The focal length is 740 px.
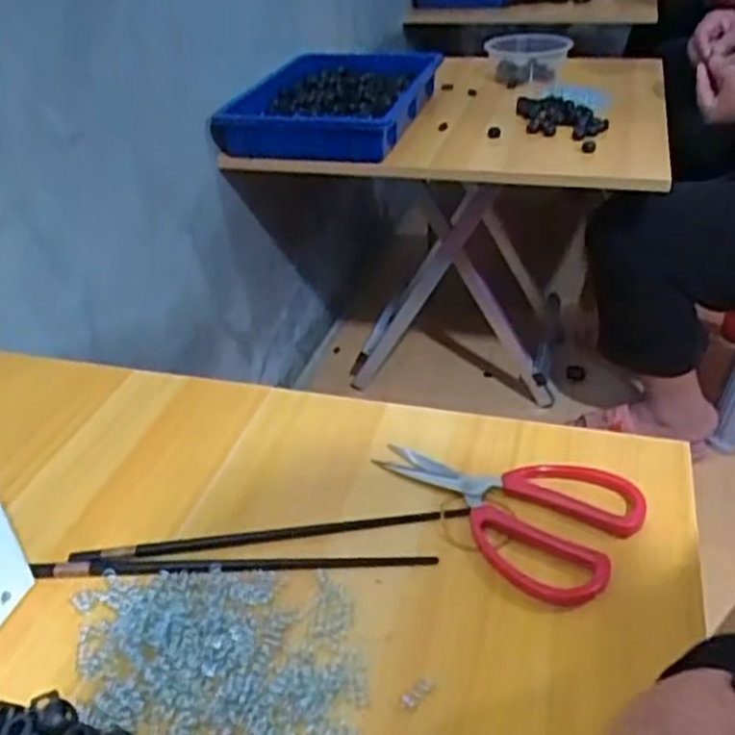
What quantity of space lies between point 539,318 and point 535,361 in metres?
0.224

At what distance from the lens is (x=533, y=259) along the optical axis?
1.428 metres

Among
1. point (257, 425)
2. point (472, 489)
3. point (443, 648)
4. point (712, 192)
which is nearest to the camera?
point (443, 648)

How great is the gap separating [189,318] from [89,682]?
0.738 m

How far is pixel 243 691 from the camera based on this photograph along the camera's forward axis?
358 millimetres

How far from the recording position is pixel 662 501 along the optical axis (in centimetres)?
44.7

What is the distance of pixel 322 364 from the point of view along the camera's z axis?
5.073ft

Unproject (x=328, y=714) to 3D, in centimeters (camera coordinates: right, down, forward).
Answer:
(-1.8, 16.3, 34.9)

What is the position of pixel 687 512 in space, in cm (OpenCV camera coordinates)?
(19.2, 8.7, 44.5)

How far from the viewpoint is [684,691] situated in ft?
0.831

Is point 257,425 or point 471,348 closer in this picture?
point 257,425

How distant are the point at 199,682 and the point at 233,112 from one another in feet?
2.637

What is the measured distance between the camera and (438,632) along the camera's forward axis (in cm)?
38.7

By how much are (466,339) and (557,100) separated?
56.8 centimetres

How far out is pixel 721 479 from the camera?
117.5 cm

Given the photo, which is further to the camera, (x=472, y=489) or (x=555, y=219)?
(x=555, y=219)

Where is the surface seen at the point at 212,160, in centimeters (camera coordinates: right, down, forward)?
(-21.4, -28.6, 102.5)

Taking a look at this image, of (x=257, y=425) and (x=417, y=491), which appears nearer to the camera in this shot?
(x=417, y=491)

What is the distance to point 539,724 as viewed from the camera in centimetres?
34.7

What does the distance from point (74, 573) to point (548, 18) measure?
6.510ft

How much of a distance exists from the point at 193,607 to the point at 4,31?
0.537 meters

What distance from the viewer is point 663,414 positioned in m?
1.463

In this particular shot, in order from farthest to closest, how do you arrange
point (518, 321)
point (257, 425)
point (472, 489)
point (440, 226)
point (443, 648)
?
point (518, 321) → point (440, 226) → point (257, 425) → point (472, 489) → point (443, 648)
